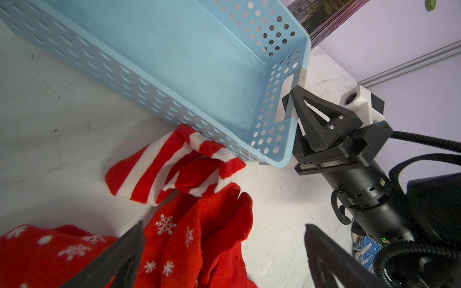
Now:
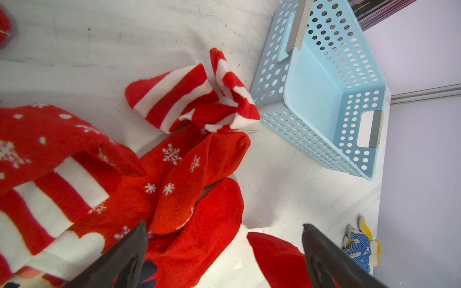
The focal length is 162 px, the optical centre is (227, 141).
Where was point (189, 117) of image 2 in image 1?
[173, 186]
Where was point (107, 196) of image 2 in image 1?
out of view
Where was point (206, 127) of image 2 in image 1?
[191, 192]
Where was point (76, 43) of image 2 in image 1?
[45, 148]
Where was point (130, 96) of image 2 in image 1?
[111, 181]
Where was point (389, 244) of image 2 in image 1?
hidden
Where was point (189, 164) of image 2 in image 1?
[184, 237]
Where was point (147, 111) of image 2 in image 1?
[131, 191]
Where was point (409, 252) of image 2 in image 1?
hidden
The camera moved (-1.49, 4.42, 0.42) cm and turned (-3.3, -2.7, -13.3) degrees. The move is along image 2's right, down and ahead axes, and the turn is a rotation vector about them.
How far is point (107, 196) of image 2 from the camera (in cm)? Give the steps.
In image 1: out of view, so can't triangulate
Estimated depth ~ 14.7 cm
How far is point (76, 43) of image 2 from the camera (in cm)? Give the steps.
In image 1: (45, 148)
Lens distortion: small, but non-square pixels can throw off triangulation
Estimated depth ~ 14.4 cm
